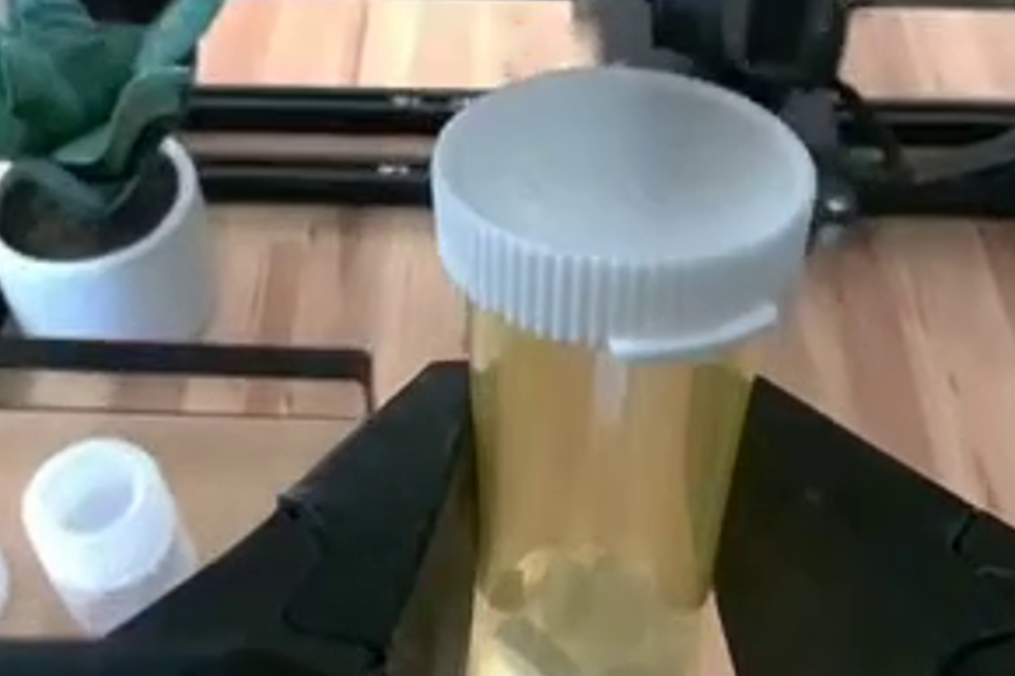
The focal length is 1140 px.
Give the depth of the potted plant at column 57, row 89 relative to the camera.
Options: 69.0 cm | 42.5 cm
42.5 cm
6.7 cm of clearance, enough for the white cap at column 624, row 180?
Options: Yes | No
Yes
How far back from the lens is the white cap at column 624, row 180?
Options: 5.9 cm | 8.6 cm
8.6 cm
